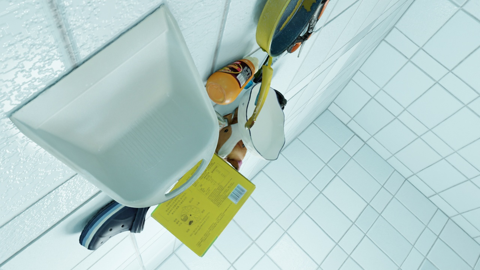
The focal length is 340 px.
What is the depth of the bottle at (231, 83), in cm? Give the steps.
Edges: (256, 57), (216, 103)
Actual size ≈ 12.5 cm
Size in pixels = √((256 − 216)² + (103 − 57)²) = 61 px
Depth = focal length × actual size / size in pixels = 340 × 12.5 / 61 = 69.7 cm
